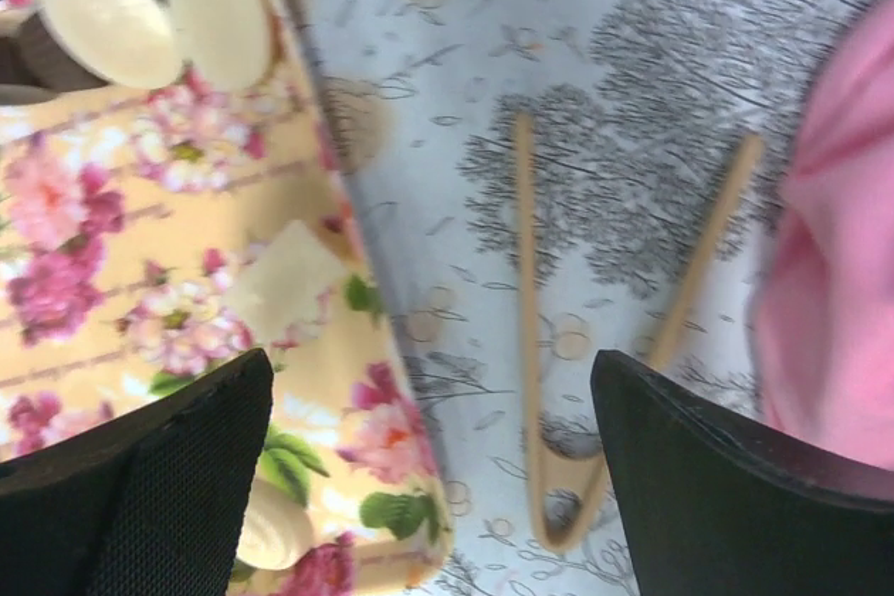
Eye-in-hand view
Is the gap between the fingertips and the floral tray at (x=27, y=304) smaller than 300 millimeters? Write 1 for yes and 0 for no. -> 1
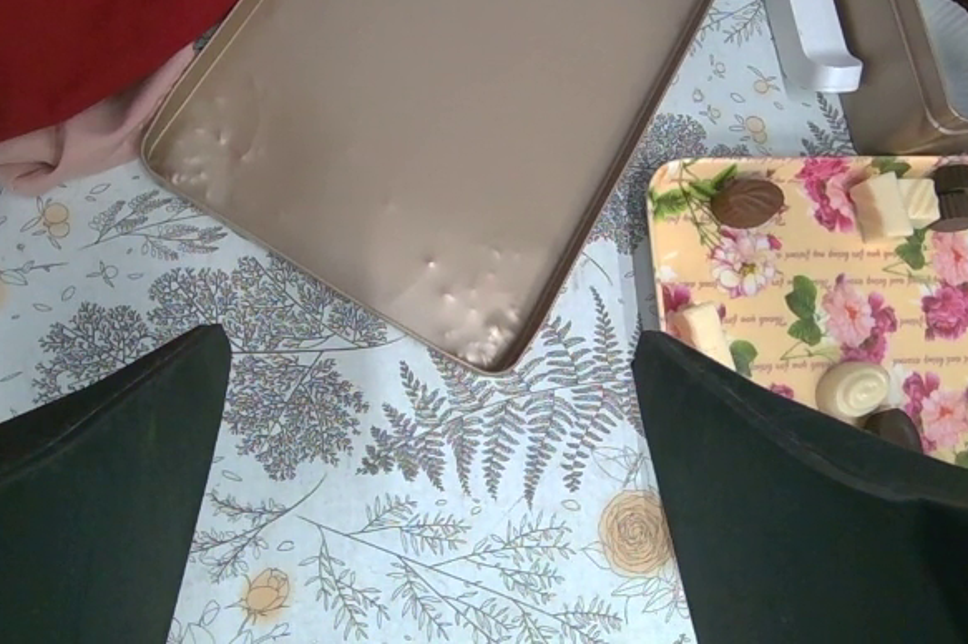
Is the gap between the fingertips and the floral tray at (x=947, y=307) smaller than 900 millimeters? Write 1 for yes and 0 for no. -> 1
